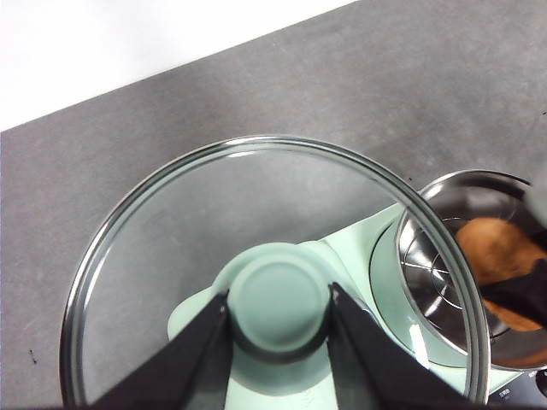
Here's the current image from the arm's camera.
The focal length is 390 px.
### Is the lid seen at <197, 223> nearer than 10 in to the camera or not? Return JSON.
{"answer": false}

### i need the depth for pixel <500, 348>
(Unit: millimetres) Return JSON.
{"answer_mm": 294}

